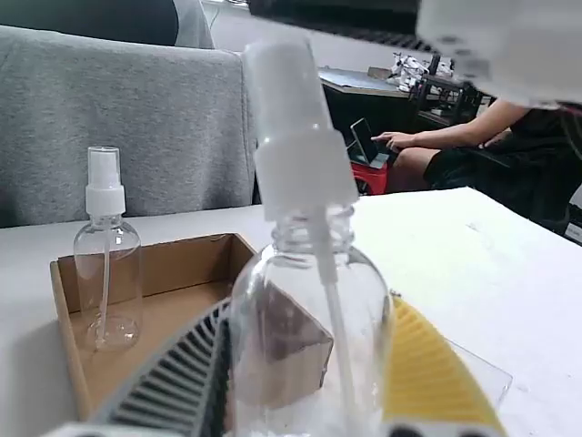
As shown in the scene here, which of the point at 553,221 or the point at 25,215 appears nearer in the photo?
the point at 25,215

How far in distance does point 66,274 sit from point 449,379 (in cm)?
30.2

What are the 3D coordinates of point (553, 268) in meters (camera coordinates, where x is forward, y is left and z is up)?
(0.502, -0.318, -0.059)

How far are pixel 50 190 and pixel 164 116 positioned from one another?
136 mm

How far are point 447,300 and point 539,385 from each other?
10.8 centimetres

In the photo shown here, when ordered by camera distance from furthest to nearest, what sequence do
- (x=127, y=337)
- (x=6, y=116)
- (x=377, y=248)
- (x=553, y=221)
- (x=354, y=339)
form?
(x=553, y=221) > (x=377, y=248) > (x=6, y=116) > (x=127, y=337) > (x=354, y=339)

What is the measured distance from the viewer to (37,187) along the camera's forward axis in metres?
0.41

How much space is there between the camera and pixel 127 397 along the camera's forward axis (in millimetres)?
81

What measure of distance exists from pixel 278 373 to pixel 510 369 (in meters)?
0.31

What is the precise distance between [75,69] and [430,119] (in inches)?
63.70

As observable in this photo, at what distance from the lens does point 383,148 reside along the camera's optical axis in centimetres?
161.1

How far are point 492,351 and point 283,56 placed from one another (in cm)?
34.4

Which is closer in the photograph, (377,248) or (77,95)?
(77,95)

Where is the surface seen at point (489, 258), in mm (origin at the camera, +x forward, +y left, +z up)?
(503, -241, -47)

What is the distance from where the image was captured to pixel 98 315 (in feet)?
0.94

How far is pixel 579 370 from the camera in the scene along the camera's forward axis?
1.141ft

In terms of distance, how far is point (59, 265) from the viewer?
306mm

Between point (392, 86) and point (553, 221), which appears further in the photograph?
point (392, 86)

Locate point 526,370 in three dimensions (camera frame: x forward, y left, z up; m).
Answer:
(0.340, -0.194, -0.124)

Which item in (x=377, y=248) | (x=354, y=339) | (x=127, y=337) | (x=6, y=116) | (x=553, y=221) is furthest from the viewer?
(x=553, y=221)

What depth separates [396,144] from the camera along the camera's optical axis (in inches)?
60.41

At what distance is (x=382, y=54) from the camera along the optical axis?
84.25 inches

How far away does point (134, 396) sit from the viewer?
8.1cm
